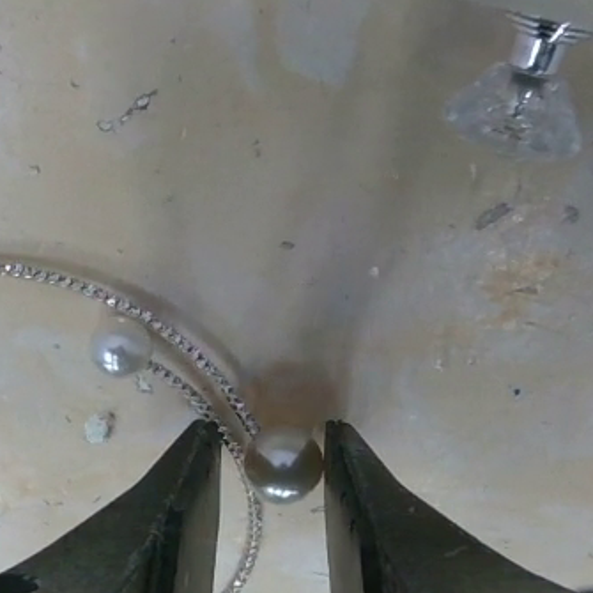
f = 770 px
* **the silver ball at x=285, y=459_width (cm):** 1.5
* **range to the silver ball at x=285, y=459 (cm):** 15.2
